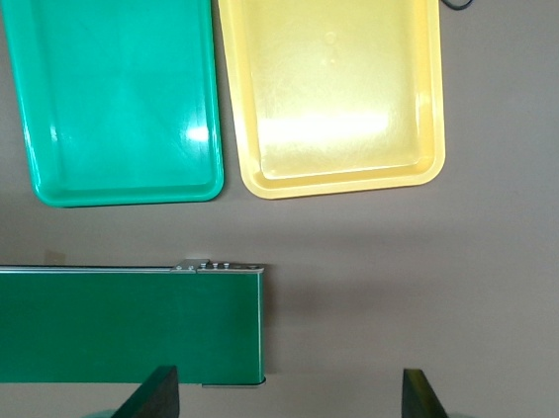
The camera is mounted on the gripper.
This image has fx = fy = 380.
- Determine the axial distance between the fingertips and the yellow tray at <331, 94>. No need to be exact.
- The yellow tray at <331, 94>: 37 cm.
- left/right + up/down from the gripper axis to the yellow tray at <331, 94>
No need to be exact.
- Move 3 cm right and 21 cm up.
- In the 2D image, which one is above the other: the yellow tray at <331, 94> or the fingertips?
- In the 2D image, the yellow tray at <331, 94> is above the fingertips.
